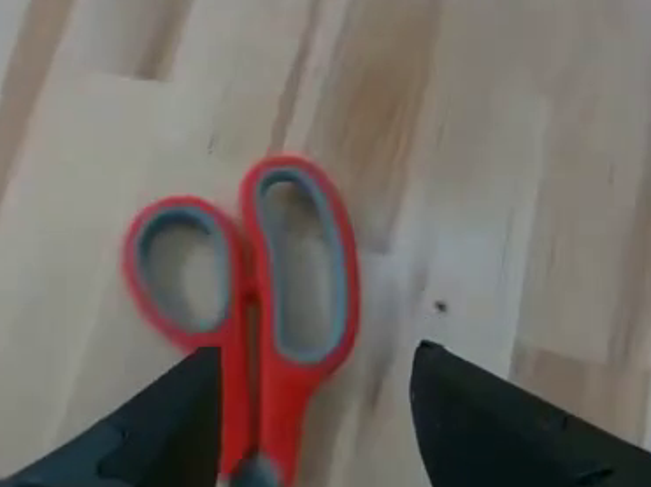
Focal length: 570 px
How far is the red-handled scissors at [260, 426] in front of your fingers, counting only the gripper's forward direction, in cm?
approximately 4.9 cm

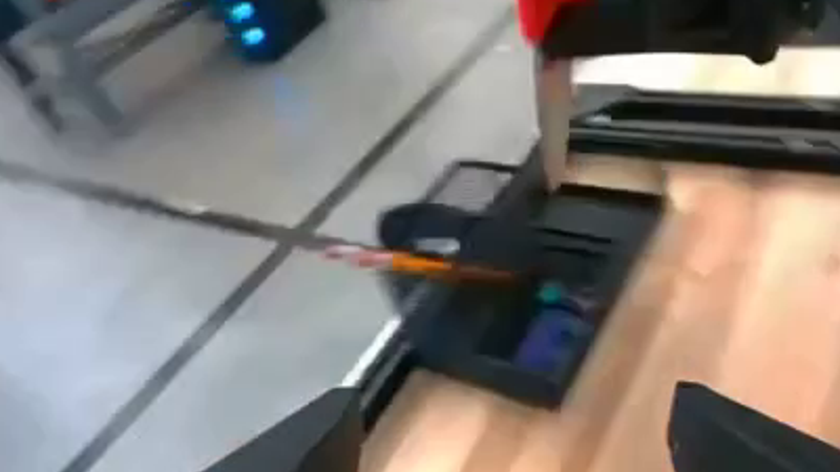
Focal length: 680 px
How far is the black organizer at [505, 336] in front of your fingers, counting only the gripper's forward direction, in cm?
approximately 30.8 cm

